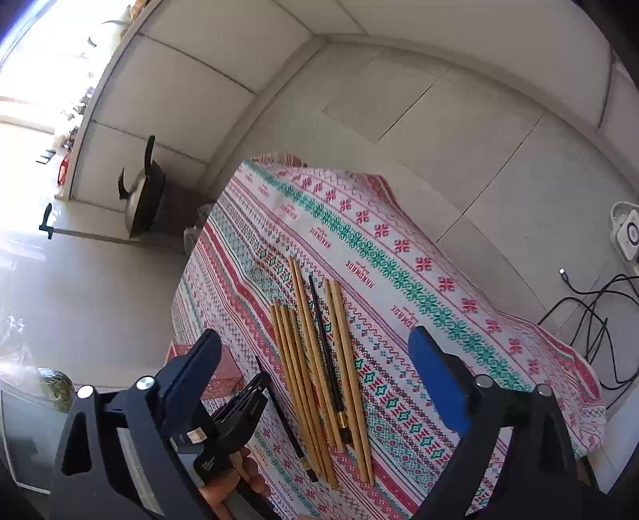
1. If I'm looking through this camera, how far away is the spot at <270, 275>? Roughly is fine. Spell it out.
thirteen inches
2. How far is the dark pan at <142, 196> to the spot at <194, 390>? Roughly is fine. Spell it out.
thirty-six inches
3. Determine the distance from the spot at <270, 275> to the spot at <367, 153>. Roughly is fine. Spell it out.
eighteen inches
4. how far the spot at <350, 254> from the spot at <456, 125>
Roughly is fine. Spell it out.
eighteen inches
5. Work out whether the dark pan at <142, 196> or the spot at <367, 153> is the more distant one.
the dark pan at <142, 196>
